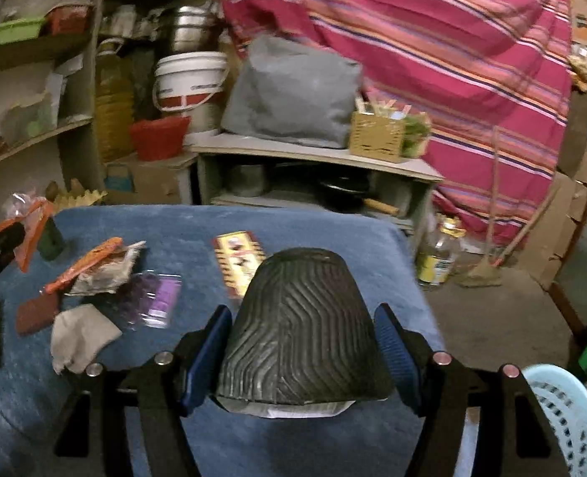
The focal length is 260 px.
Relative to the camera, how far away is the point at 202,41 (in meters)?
0.719

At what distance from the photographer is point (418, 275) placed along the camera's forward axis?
1.026 meters

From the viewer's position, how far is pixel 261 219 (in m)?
0.420

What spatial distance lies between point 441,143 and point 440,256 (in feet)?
1.665

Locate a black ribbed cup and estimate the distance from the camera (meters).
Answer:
(300, 332), 0.091 meters

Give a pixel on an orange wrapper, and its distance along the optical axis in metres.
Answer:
[88, 264], 0.265 metres

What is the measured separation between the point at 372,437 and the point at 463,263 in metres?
1.283

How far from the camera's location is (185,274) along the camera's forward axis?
1.009 ft

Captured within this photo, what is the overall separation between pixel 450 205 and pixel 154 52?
150.9cm

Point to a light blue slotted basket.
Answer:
(564, 420)

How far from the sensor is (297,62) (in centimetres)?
64.7

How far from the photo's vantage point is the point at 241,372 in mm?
78

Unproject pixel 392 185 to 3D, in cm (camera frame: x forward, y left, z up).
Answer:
(78.1, -32.0, 17.2)

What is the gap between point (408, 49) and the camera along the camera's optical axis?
75.0 cm

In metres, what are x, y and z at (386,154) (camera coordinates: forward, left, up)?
(0.681, -0.266, 0.243)

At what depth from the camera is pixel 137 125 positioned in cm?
65.6

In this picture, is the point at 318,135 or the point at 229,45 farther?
the point at 229,45

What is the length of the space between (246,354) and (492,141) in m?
1.379

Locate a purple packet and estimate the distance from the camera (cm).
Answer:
(159, 299), 26.3 cm

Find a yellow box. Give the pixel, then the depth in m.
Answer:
(233, 257), 0.314 m

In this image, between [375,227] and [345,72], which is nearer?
[375,227]

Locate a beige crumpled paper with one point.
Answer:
[78, 336]

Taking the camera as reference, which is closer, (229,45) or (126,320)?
(126,320)
